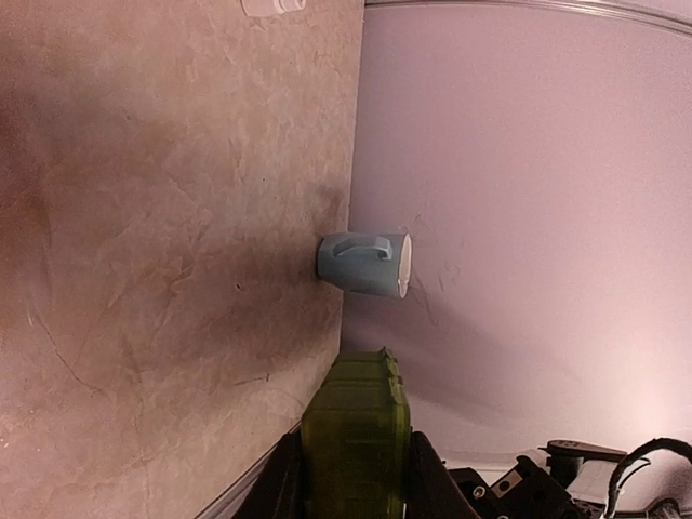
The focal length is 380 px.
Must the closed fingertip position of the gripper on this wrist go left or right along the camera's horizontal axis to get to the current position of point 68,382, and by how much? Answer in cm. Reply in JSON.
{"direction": "left", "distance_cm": 15.2}

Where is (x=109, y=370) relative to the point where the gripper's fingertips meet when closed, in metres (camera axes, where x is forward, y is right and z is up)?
(0.097, -0.143, -0.015)

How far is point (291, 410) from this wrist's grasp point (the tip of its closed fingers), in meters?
0.390

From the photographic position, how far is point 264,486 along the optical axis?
65mm

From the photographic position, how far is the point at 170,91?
0.709 ft

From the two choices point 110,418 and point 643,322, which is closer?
point 110,418

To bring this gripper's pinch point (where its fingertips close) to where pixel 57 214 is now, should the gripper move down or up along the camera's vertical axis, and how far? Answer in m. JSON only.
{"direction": "up", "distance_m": 0.074}

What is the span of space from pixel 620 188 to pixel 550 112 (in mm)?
180

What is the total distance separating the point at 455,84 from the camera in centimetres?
61.7

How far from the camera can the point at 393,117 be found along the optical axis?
0.653 m

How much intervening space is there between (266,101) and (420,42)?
1.472ft

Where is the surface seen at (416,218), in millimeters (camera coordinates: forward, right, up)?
(652, 120, 71)

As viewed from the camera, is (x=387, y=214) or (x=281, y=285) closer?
(x=281, y=285)

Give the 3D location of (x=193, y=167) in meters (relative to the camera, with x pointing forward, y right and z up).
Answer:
(0.251, -0.109, 0.066)

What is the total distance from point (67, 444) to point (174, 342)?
10.9cm

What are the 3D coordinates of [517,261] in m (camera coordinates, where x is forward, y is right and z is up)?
(0.603, 0.287, -0.001)

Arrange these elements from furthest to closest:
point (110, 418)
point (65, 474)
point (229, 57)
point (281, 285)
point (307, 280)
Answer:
point (307, 280)
point (281, 285)
point (229, 57)
point (110, 418)
point (65, 474)

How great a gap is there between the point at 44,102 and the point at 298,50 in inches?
12.04

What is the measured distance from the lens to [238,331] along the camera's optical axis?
329 millimetres

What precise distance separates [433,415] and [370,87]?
0.623 metres

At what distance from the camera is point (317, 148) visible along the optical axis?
18.20 inches

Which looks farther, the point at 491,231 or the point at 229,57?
the point at 491,231

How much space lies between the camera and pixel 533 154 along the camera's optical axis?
0.583 metres

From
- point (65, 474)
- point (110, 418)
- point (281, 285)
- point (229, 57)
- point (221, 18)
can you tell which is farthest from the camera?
point (281, 285)

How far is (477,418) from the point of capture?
63.6cm

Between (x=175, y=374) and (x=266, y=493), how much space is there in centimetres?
22.0

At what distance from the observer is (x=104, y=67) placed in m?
0.162
